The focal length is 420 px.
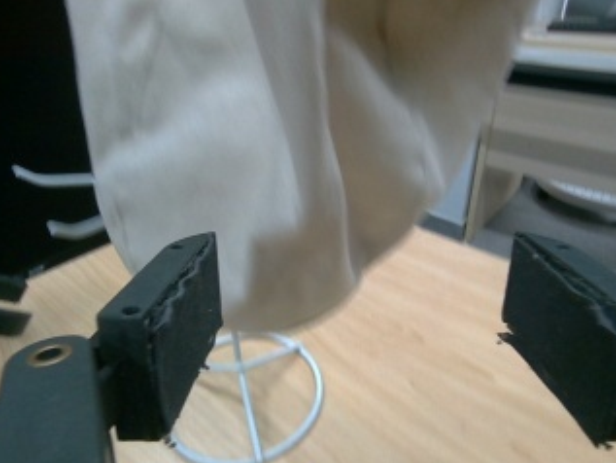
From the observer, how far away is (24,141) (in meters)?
1.233

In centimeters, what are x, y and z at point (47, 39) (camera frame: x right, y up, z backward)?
(-69.5, 51.2, -115.5)

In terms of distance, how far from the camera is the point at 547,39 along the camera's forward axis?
121.5 cm

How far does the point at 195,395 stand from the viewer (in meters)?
0.369

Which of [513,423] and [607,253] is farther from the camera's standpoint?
[607,253]

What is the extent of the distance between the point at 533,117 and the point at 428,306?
109.5cm

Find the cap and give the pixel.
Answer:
[284, 144]

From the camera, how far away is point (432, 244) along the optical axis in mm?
558

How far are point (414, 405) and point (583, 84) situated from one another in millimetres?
1138

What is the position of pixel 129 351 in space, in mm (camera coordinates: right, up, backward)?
(-28, -19, -67)

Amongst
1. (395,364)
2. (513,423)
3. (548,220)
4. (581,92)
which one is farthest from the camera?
(548,220)

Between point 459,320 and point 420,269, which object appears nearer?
point 459,320

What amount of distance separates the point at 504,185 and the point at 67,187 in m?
1.634

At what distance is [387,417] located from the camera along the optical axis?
1.119 feet

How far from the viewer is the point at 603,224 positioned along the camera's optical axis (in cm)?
167.5

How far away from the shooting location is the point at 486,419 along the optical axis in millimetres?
336

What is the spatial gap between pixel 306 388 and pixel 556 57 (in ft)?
3.860

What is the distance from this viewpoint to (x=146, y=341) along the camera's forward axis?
6.6 centimetres
